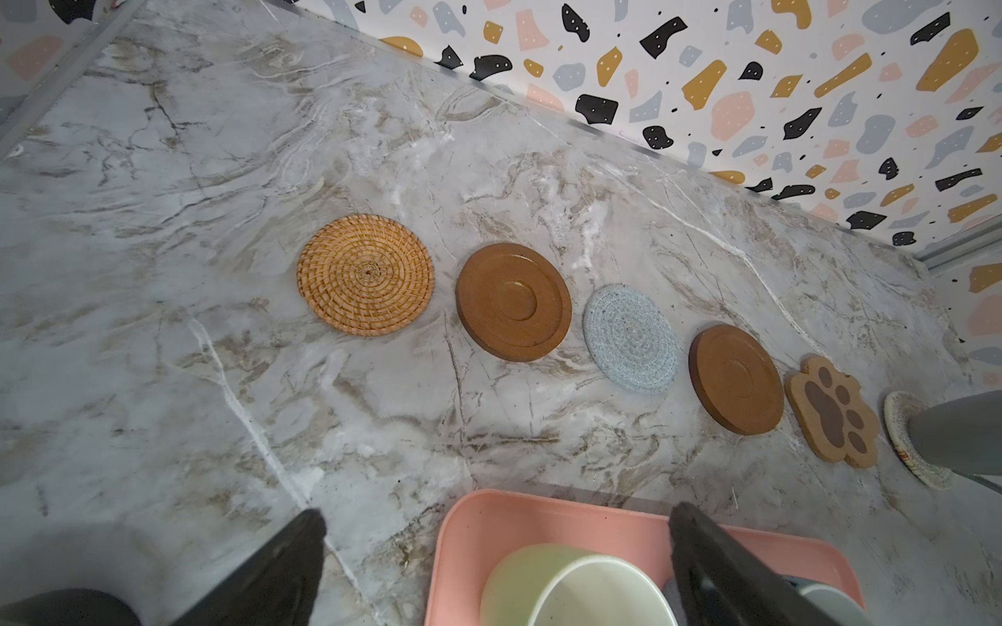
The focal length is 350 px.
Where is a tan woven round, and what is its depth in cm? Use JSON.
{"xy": [367, 270], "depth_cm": 29.3}
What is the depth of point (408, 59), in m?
0.409
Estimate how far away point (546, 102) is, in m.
0.475
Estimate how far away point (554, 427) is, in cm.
29.7
